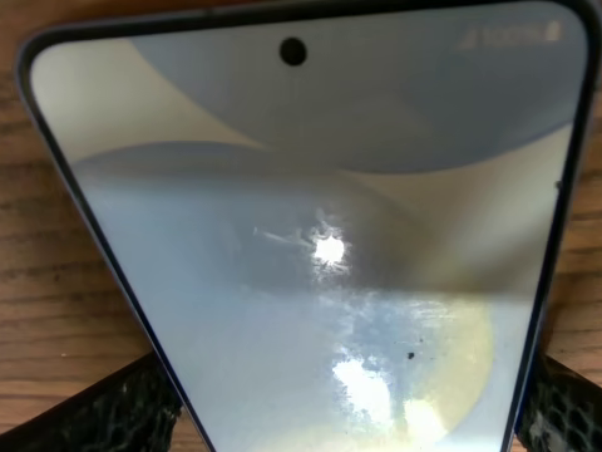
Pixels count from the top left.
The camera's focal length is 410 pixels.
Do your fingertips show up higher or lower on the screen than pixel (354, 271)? In the image, the fingertips appear lower than pixel (354, 271).
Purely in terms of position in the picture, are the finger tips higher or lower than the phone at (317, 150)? In the picture, the finger tips appear lower than the phone at (317, 150).
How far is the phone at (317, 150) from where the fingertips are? Around 0.059 m to the phone at (317, 150).
